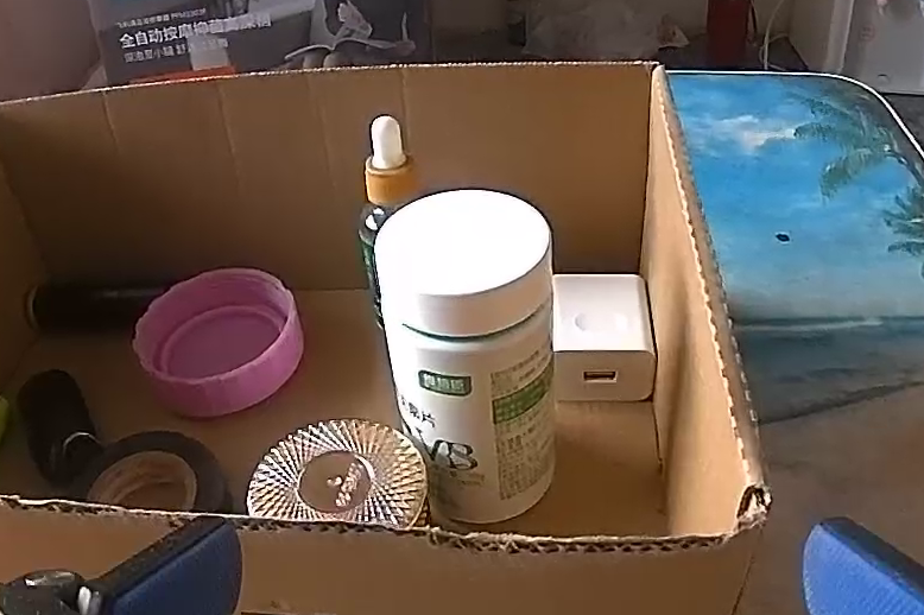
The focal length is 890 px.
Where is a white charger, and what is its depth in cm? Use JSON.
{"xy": [602, 340], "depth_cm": 35.3}
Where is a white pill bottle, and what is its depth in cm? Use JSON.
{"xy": [469, 352], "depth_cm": 26.1}
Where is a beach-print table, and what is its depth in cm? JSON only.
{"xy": [886, 305], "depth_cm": 41.0}
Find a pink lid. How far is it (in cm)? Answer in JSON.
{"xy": [220, 340], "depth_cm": 39.0}
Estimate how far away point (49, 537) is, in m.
0.196
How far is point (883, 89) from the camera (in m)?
1.610
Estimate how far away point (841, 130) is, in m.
0.539
